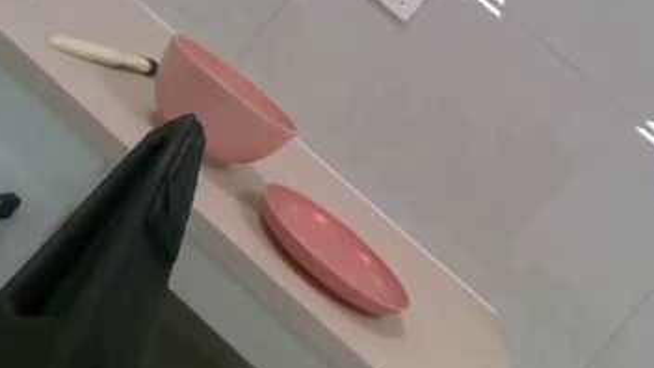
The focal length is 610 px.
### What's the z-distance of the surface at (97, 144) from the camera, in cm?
around 46.7 cm

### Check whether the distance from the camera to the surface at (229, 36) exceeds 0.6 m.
yes

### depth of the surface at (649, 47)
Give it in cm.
around 89.0 cm

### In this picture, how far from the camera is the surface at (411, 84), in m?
around 1.003 m

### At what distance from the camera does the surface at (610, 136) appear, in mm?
around 917 mm

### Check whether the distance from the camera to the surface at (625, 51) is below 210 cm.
yes

